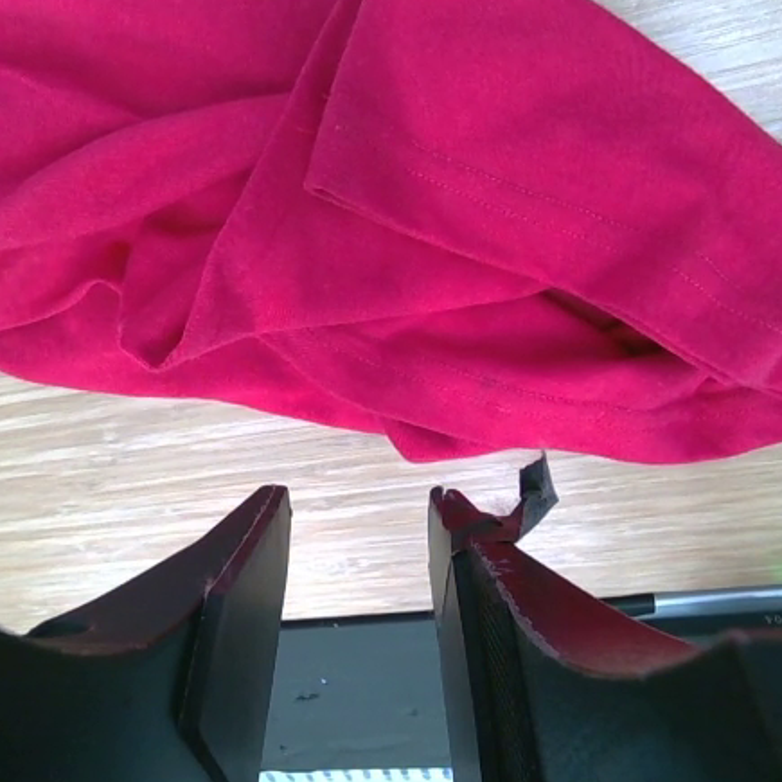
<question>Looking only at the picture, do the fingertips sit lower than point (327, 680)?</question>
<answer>No.</answer>
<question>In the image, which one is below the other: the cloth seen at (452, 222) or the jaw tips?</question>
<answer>The jaw tips.</answer>
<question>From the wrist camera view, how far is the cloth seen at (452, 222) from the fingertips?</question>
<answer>8.2 cm.</answer>
